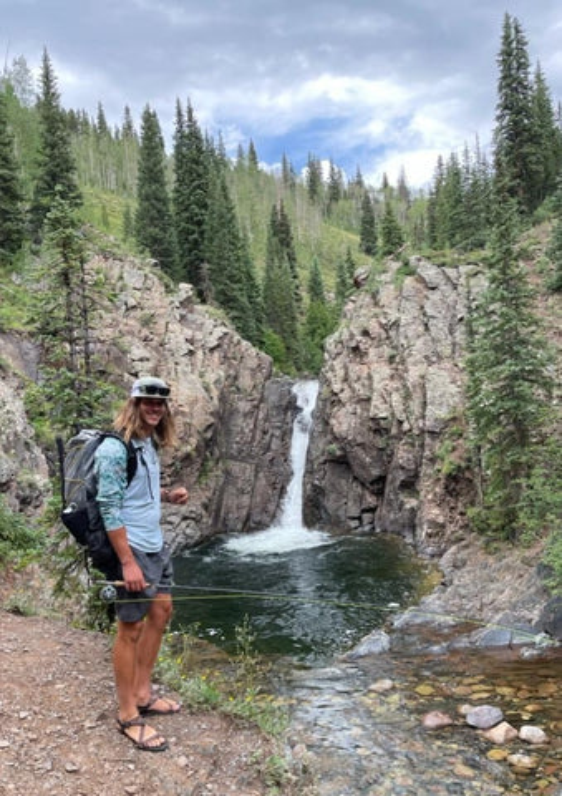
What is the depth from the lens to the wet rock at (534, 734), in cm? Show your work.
Edges: (518, 734), (547, 738)
Real size across the line of sight ≈ 34.7 cm
Size in the image = √((547 - 518)² + (738 - 734)²) = 29 px
Focal length ≈ 570 px
Depth = focal length × real size / size in the image = 570 × 34.7 / 29 = 682.0 cm
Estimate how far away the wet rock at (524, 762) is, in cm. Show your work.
Edges: (507, 759), (537, 765)
Real size across the line of sight ≈ 33.2 cm
Size in the image = √((537 - 507)² + (765 - 759)²) = 31 px
Depth = focal length × real size / size in the image = 570 × 33.2 / 31 = 610.5 cm
